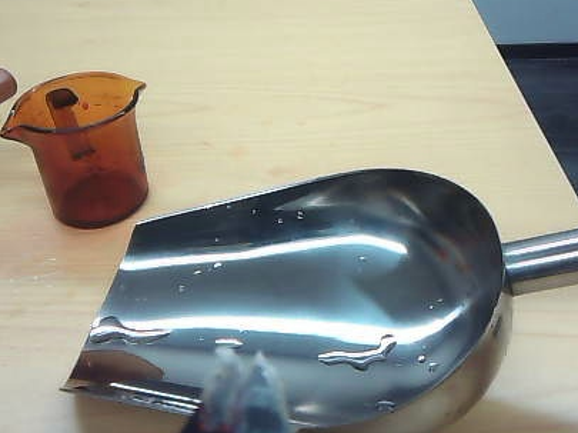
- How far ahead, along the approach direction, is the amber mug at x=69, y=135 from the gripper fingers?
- Roughly 185 mm ahead of the tips.
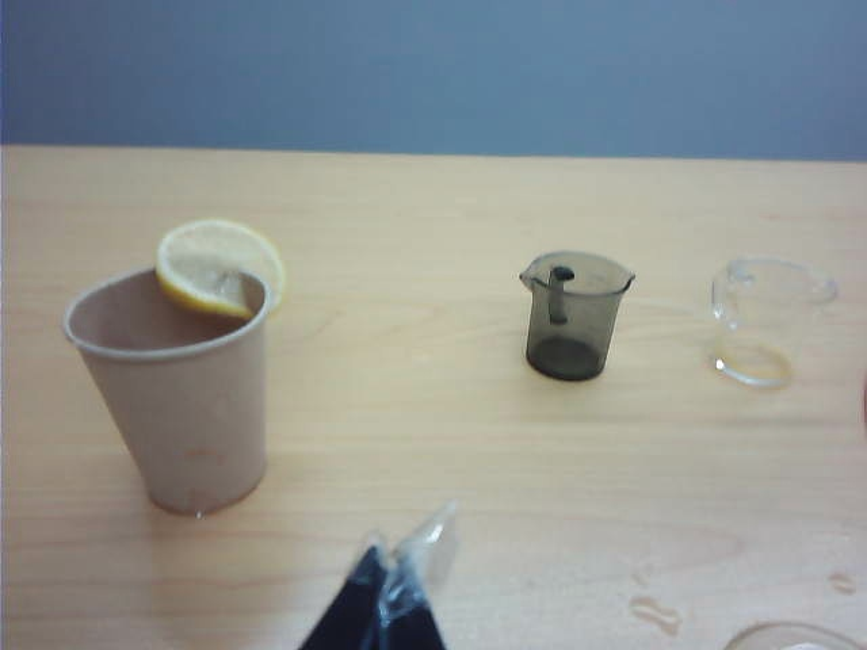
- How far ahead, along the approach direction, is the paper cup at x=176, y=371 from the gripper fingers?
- Roughly 122 mm ahead of the tips.
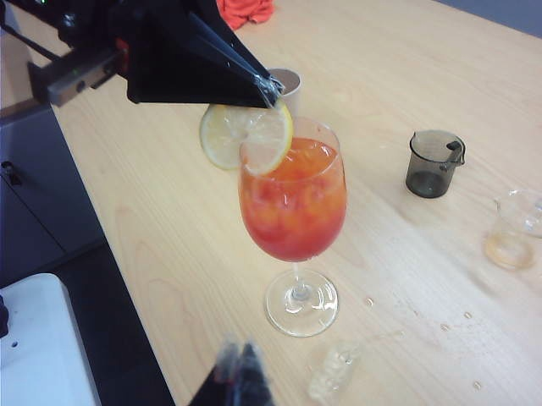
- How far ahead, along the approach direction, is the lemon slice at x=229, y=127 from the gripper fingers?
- Roughly 170 mm ahead of the tips.
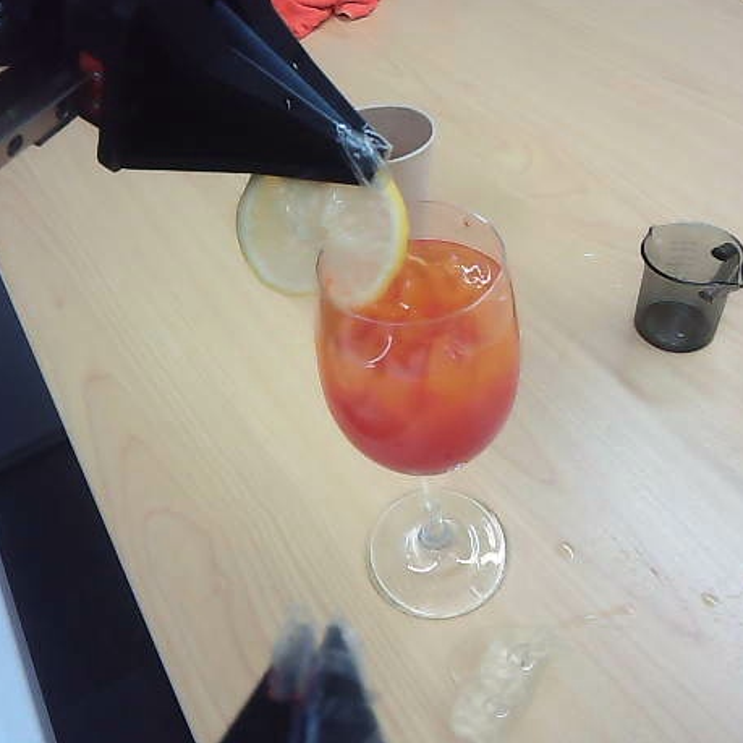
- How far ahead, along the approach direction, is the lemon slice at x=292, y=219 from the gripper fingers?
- Roughly 175 mm ahead of the tips.
